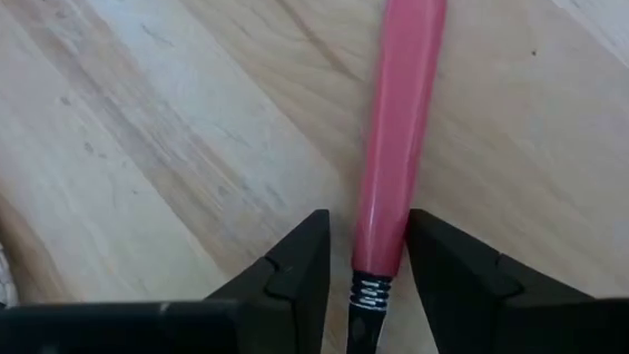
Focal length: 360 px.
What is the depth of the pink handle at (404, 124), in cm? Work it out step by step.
True size ≈ 1.4 cm
Opposite edges: (372, 120), (425, 128)
Size in the image = √((425 - 372)² + (128 - 120)²) = 54 px
Distance from the camera = focal length × true size / size in the image = 360 × 1.4 / 54 = 9.3 cm
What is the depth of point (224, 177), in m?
0.11
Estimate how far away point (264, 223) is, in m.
0.10
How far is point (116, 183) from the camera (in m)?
0.11
